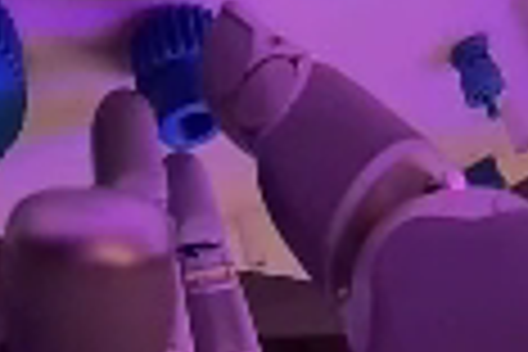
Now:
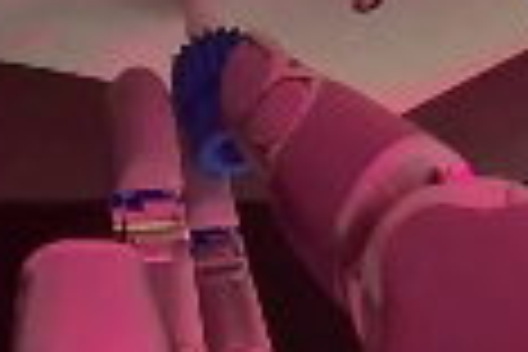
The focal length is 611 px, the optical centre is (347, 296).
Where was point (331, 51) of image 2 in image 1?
hidden
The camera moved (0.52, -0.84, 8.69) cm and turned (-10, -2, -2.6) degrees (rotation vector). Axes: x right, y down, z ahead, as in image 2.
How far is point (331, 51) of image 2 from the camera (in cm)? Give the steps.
In image 1: hidden, so can't triangulate
Estimated depth ~ 19.3 cm
